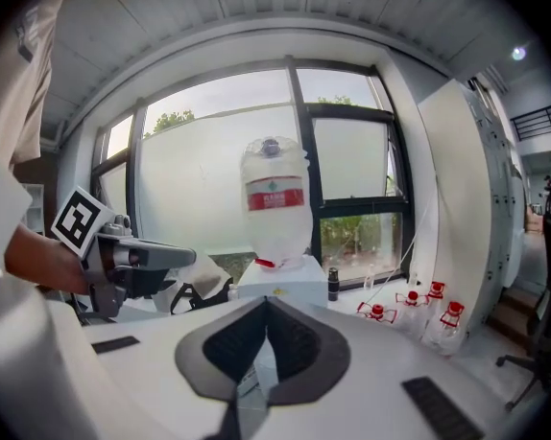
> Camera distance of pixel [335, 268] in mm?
981 mm
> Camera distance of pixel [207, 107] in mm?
1069 mm
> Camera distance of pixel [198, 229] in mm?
1134 mm
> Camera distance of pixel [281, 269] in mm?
495 mm
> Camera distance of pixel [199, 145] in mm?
1087 mm
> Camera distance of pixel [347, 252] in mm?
1203 mm
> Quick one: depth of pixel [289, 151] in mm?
453 mm
